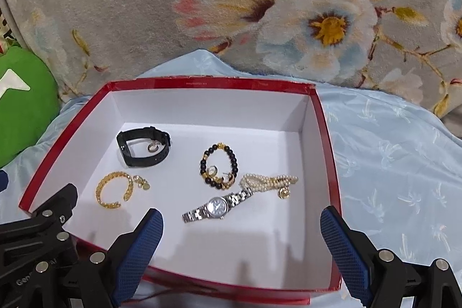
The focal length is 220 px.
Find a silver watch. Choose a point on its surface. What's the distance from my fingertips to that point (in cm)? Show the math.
Where the fingertips would meet: pixel (244, 213), depth ≈ 12.9 cm
Silver watch: pixel (218, 206), depth ≈ 25.2 cm
Forward = object depth − fingertip depth = 25.2 − 12.9 = 12.3 cm
Right of the fingertips ≈ -2.9 cm
Down from the fingertips ≈ 2.6 cm
Straight-line distance = √(forward² + right² + down²) = √(12.3² + (-2.9)² + 2.6²) = 12.9 cm
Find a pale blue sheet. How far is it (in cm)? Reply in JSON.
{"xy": [423, 193], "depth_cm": 27.0}
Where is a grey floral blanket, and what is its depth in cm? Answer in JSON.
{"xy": [299, 1], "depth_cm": 27.9}
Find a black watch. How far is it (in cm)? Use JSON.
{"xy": [158, 137], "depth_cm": 32.3}
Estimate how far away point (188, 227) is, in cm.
24.0
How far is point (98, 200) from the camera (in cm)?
25.6
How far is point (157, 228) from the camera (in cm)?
10.1
